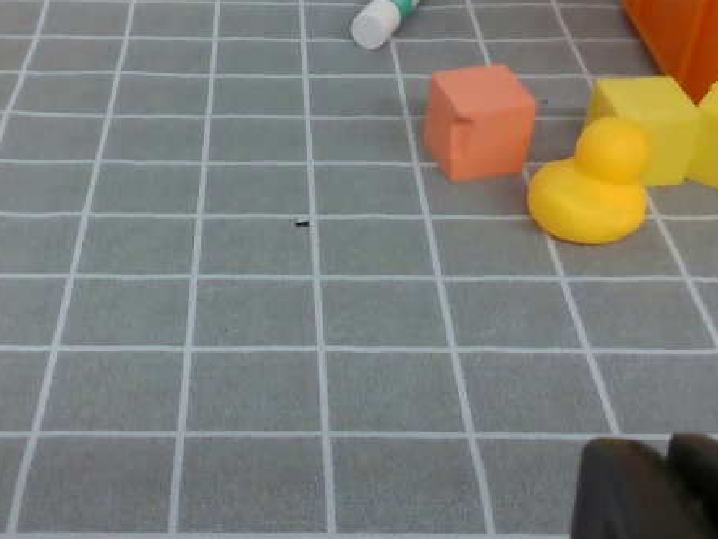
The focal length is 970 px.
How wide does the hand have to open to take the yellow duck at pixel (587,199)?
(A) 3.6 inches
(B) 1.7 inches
(B)
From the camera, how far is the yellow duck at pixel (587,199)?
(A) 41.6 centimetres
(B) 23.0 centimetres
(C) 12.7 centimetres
(A)
